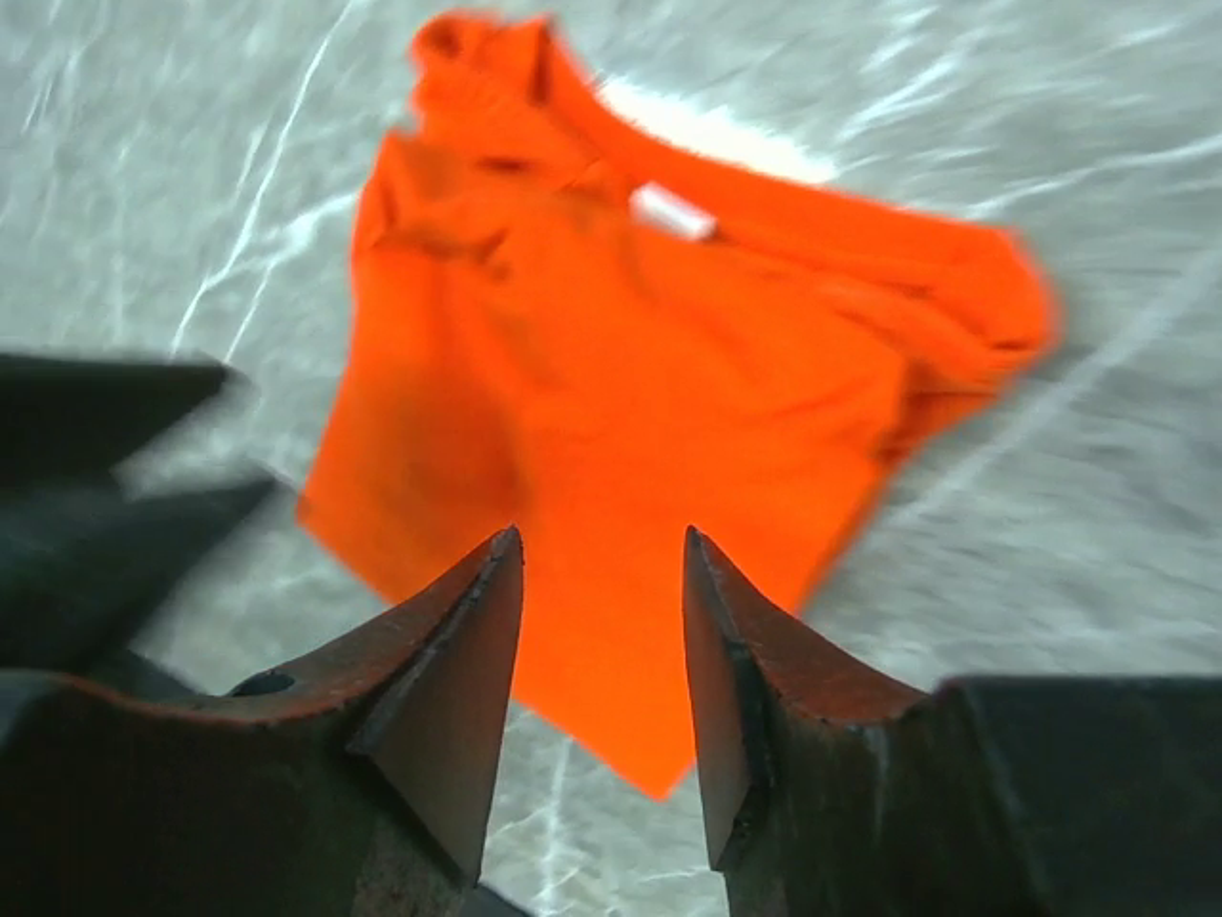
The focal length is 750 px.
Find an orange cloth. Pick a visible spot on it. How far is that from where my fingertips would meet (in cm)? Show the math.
Where the fingertips would meet: pixel (599, 548), depth ≈ 14.9 cm
Orange cloth: pixel (596, 381), depth ≈ 23.9 cm
Ahead = object depth − fingertip depth = 23.9 − 14.9 = 9.0 cm
Right of the fingertips ≈ -0.4 cm
Down from the fingertips ≈ -4.2 cm
Distance = √(ahead² + right² + down²) = √(9.0² + (-0.4)² + (-4.2)²) = 9.9 cm
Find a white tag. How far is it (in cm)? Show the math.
Location: (652, 201)
Edge pixels: (632, 193), (710, 233)
Apparent span = √((710 − 632)² + (233 − 193)²) = 88 px
Real span ≈ 3.0 cm
Depth = focal length × real span ÷ apparent span = 750 × 3.0 ÷ 88 = 25.6 cm
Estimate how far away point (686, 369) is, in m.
0.225
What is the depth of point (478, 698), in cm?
10.6
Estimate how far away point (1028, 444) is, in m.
0.241
